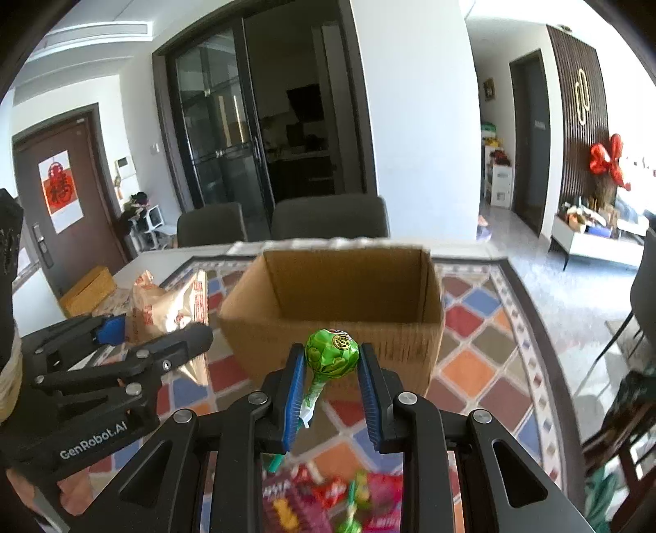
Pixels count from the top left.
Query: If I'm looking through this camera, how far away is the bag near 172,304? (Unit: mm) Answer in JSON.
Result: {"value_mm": 119}
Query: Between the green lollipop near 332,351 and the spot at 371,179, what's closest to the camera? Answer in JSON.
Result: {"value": "green lollipop near 332,351"}
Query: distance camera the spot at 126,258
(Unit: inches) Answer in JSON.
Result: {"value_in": 71.6}
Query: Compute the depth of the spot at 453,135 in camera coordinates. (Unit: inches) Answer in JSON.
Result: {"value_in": 40.8}
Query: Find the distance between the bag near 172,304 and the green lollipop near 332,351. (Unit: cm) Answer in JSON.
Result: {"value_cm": 9.0}
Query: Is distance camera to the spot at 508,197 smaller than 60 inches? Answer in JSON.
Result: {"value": false}
